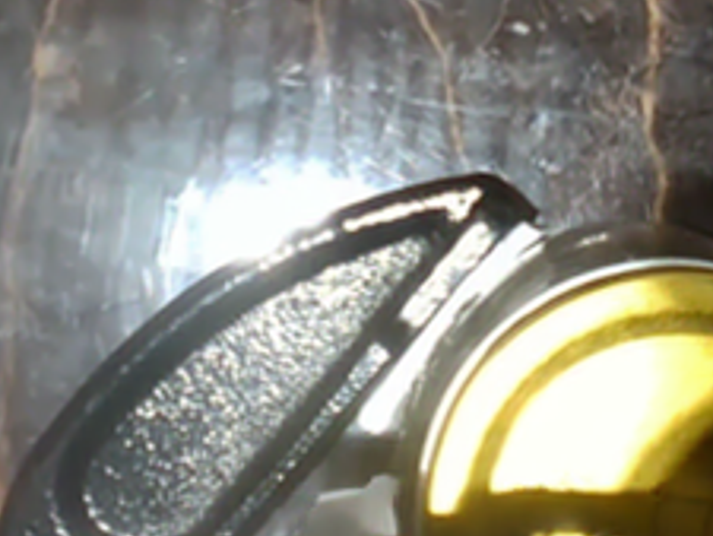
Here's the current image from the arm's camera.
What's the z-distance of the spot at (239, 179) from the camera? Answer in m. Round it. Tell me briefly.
That's 0.29 meters.

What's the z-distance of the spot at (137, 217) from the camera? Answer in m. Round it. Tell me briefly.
That's 0.29 meters.

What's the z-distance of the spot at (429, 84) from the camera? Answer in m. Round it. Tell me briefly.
That's 0.28 meters.

